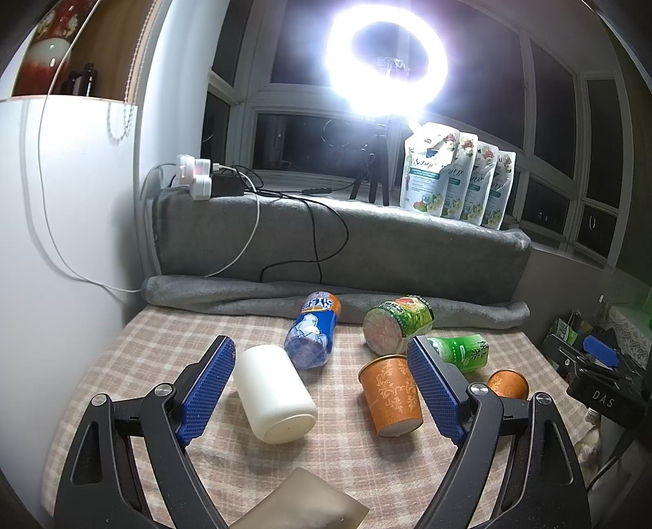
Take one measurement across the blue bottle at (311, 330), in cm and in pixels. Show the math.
Real size ~ 5.8 cm
Edges: (294, 321), (333, 341)
Apparent size = sqrt((333 - 294)**2 + (341 - 321)**2) = 44 px
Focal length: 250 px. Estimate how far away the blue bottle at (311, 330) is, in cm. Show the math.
Distance from the camera = focal length * real size / apparent size = 250 * 5.8 / 44 = 33.0 cm
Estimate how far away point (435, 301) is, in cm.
44.5
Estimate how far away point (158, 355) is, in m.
0.297
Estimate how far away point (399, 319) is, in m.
0.333
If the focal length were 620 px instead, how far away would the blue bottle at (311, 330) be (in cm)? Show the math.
Distance from the camera = focal length * real size / apparent size = 620 * 5.8 / 44 = 81.7 cm
